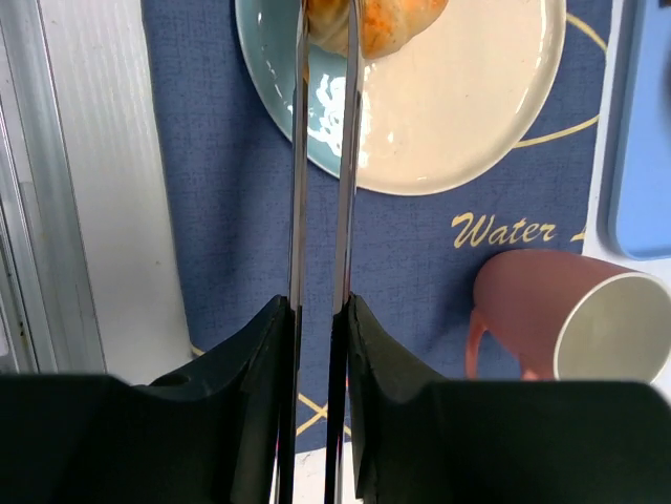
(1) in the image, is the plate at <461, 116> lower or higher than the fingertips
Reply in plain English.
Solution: The plate at <461, 116> is higher in the image.
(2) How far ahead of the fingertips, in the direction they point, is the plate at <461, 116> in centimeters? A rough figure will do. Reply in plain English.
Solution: The forward distance from the fingertips along the gripper's axis to the plate at <461, 116> is 16 cm.
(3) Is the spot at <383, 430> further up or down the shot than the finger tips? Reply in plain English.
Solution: In the shot, the spot at <383, 430> appears further down.
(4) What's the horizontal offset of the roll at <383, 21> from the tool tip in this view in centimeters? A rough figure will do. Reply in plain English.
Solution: I need to move sideways to line up with the roll at <383, 21>, and the move is 3 cm right.
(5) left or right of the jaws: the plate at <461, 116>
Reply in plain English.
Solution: The lateral correction needed for the plate at <461, 116> is to the right.
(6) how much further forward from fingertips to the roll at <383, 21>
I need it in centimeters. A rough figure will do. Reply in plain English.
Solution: Depth-wise, along the approach, the roll at <383, 21> lies in front of the fingers by 14 cm.
